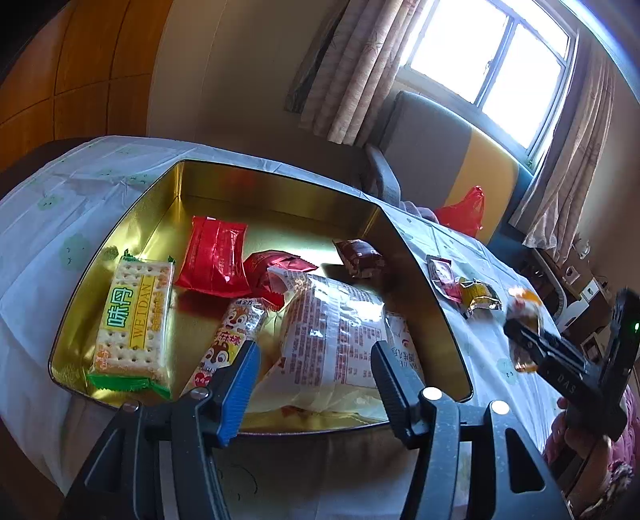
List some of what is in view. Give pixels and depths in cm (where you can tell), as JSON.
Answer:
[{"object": "yellow packet", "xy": [480, 298], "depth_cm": 30.6}, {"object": "red packet", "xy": [442, 276], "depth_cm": 32.9}, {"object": "cracker pack", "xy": [132, 320], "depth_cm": 12.4}, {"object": "chipmunk-print bar", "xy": [230, 340], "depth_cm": 14.2}, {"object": "red plastic bag", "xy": [464, 212], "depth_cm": 69.0}, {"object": "large clear bread bag", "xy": [332, 332]}]

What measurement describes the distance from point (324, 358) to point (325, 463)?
0.076 meters

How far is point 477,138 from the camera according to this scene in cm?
85.4

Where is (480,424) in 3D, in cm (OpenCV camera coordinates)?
(5.5, 4.8, 5.7)

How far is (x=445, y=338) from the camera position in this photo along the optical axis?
0.605 feet

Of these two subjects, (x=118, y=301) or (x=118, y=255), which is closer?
(x=118, y=301)

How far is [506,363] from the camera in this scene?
10.18 inches

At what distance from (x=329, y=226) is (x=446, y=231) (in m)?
0.321

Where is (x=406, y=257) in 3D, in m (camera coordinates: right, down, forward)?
(0.101, -0.024, 0.257)

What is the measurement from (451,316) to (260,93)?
4.460 ft

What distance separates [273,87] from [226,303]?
1.309 metres

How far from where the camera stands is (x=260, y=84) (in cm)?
98.1

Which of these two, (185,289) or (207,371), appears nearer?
(207,371)

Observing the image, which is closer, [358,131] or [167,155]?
[167,155]

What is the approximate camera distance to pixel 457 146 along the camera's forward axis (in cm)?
88.3

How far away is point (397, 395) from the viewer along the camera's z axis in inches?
2.96

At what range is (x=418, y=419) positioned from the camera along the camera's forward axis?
2.56 inches

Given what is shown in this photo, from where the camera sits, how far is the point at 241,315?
158 millimetres
